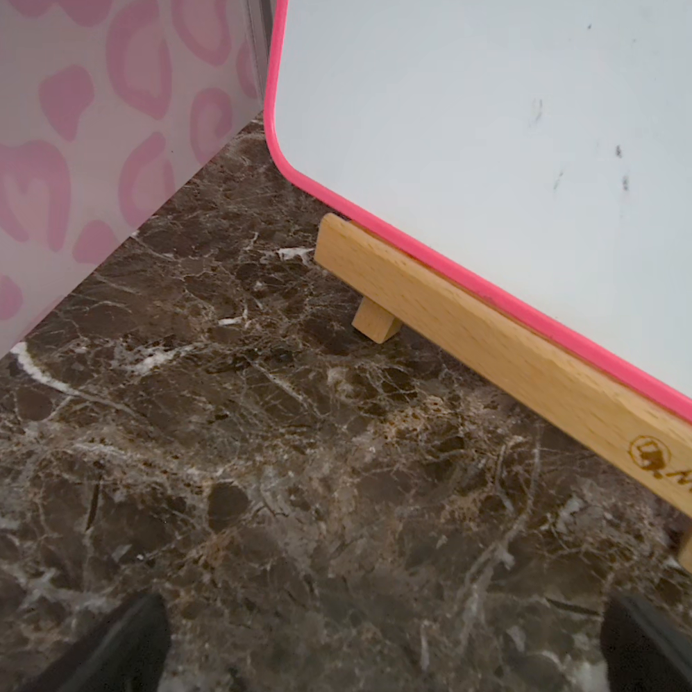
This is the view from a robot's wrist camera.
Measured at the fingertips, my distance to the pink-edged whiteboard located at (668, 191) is 4.5 in.
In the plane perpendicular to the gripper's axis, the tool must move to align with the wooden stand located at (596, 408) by 2.4 in right and 0.5 in up.
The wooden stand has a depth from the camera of 5.3 in.
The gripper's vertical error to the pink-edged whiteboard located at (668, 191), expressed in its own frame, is 2.8 in up.
